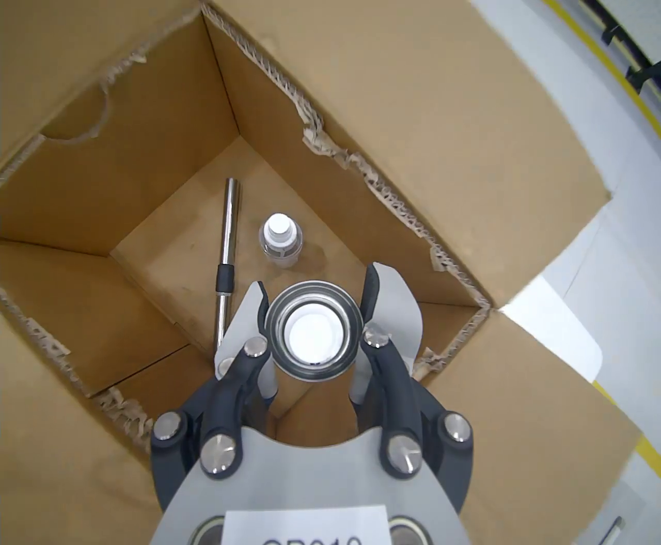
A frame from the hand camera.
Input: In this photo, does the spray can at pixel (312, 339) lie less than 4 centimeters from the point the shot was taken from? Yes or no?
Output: no
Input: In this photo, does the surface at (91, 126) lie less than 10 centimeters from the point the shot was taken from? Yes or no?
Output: no
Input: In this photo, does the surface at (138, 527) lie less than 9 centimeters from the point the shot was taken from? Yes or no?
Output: no
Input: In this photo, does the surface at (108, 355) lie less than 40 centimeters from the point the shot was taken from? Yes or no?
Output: yes
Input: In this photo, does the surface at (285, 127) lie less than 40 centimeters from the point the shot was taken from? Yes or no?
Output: yes
